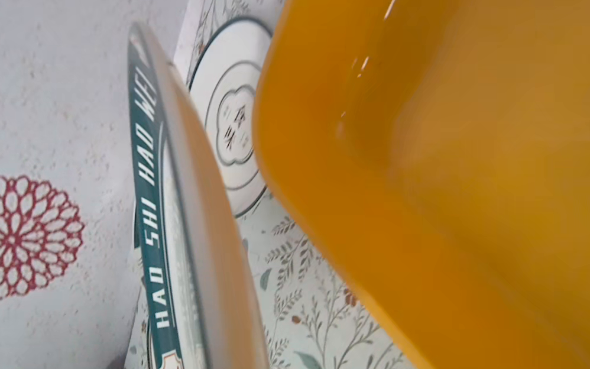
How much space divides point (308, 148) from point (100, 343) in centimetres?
55.9

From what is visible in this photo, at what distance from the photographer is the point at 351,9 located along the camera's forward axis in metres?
0.25

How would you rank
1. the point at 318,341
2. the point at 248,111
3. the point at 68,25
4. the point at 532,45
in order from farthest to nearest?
the point at 68,25, the point at 248,111, the point at 318,341, the point at 532,45

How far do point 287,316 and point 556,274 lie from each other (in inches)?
8.03

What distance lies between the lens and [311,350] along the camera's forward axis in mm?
309

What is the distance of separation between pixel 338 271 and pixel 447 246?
0.07 meters

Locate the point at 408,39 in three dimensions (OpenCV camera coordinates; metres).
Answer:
(0.068, -0.082, 0.251)

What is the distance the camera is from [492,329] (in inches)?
7.36

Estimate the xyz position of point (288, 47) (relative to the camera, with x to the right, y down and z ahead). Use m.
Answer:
(-0.005, -0.077, 0.243)

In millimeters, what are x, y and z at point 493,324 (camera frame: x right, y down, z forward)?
(91, 61, 190)

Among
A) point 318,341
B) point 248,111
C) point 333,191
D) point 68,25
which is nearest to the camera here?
point 333,191

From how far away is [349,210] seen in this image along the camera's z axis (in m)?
0.23

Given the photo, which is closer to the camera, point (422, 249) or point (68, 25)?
point (422, 249)

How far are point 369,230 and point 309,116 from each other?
3.40 inches

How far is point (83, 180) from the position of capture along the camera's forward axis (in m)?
0.51

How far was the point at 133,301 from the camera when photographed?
633 millimetres

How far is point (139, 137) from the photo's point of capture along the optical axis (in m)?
0.16

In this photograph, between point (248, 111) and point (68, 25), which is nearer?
point (248, 111)

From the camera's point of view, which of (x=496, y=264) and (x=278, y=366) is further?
(x=278, y=366)

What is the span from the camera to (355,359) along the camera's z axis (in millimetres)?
278

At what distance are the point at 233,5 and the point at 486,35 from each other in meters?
0.28

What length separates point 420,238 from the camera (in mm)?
227

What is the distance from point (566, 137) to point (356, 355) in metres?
0.18
